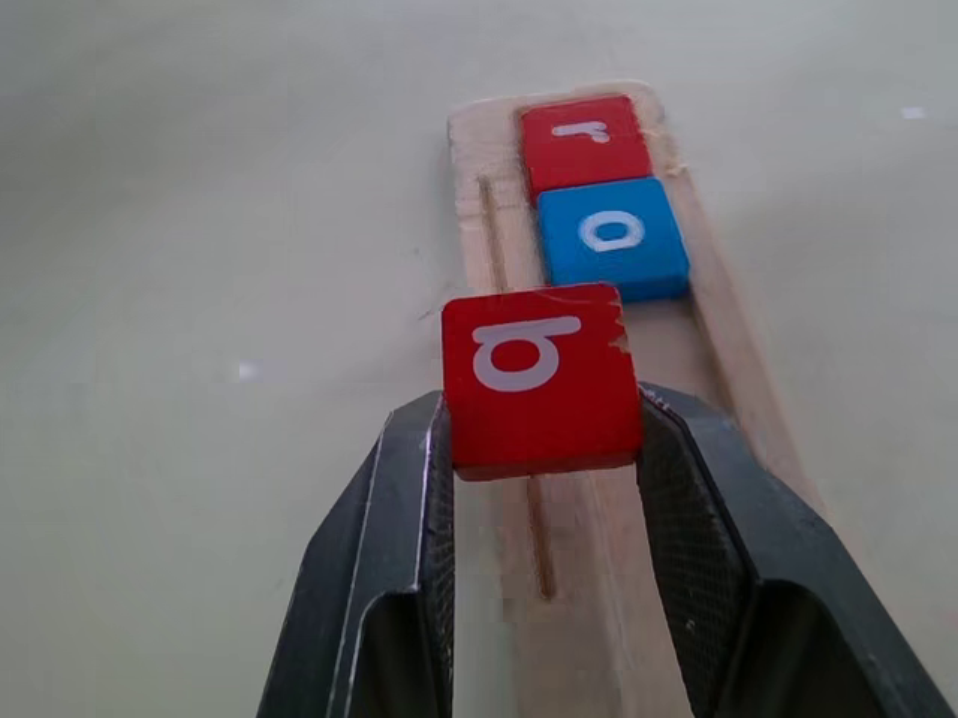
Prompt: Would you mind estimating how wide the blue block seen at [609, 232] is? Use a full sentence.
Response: The real width of the blue block seen at [609, 232] is roughly 0.029 meters.

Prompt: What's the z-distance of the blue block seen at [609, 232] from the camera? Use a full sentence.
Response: The depth of the blue block seen at [609, 232] is 0.128 meters.

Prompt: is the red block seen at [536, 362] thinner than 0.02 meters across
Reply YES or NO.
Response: NO

